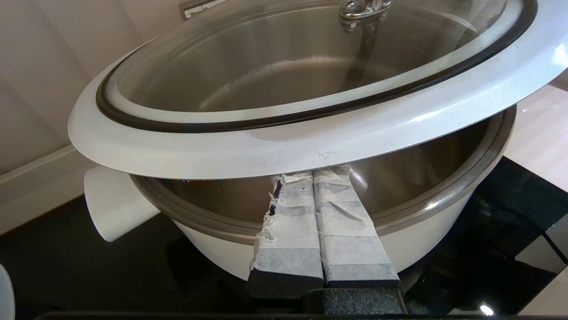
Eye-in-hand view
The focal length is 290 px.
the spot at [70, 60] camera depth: 33.3cm
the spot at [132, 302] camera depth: 26.1cm
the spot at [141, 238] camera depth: 30.5cm
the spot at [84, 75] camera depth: 34.7cm
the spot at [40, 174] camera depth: 36.4cm
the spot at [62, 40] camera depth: 32.0cm
